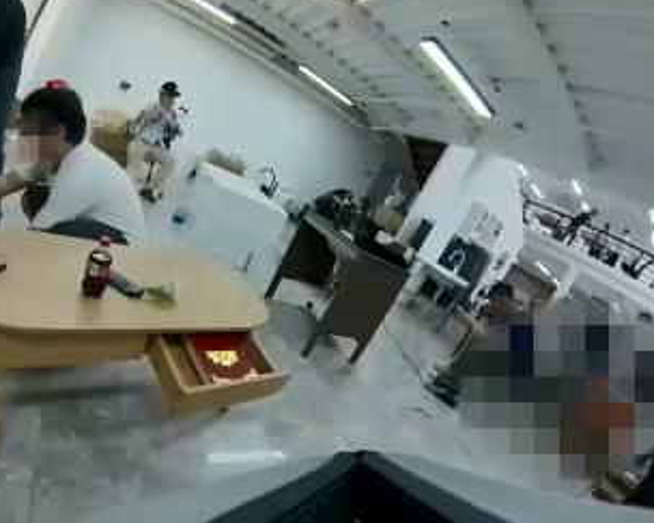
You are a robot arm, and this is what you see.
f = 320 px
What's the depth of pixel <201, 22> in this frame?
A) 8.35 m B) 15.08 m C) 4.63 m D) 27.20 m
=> C) 4.63 m
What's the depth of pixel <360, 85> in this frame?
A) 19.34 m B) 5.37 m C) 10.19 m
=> B) 5.37 m
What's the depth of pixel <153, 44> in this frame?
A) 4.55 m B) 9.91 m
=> A) 4.55 m
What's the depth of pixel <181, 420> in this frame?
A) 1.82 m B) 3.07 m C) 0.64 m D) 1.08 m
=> D) 1.08 m
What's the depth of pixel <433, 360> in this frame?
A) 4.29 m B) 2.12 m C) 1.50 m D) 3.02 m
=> D) 3.02 m
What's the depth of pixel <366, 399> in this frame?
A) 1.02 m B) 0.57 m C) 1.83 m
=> C) 1.83 m
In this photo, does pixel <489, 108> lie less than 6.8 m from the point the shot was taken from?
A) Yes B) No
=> A) Yes
